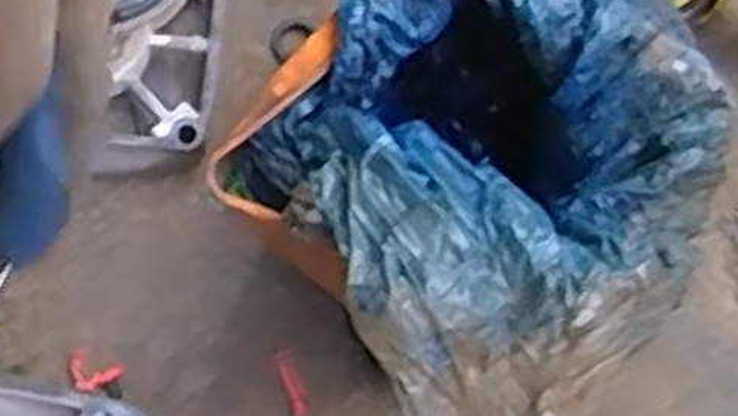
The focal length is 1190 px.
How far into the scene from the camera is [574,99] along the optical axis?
0.309 metres

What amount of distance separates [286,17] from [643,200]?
175 mm

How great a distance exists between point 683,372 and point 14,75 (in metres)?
0.264

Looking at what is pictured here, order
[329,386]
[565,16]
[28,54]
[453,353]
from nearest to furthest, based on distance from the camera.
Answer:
1. [28,54]
2. [453,353]
3. [565,16]
4. [329,386]

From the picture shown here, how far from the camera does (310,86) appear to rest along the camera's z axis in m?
0.312

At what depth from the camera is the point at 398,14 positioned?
30.8 cm

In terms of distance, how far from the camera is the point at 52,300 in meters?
0.403

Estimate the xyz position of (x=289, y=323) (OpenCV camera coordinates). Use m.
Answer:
(-0.027, 0.039, 0.404)

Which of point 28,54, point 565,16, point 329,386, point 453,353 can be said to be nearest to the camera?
point 28,54

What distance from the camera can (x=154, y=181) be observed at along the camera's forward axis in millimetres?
410

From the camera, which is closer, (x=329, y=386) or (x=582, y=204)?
(x=582, y=204)

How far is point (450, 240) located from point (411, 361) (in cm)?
2.9

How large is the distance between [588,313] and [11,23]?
5.68 inches

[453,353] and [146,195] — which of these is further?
[146,195]

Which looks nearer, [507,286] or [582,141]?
[507,286]

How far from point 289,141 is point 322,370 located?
0.376ft

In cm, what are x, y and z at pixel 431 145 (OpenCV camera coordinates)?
(1.5, -1.5, 28.7)

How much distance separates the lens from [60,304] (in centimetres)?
40.3

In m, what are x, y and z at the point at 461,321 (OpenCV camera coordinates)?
(0.021, 0.026, 0.272)

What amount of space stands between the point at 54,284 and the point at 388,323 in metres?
0.173

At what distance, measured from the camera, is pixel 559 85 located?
1.016 feet

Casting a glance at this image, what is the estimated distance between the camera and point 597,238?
0.941ft

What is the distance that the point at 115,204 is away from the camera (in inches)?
16.13
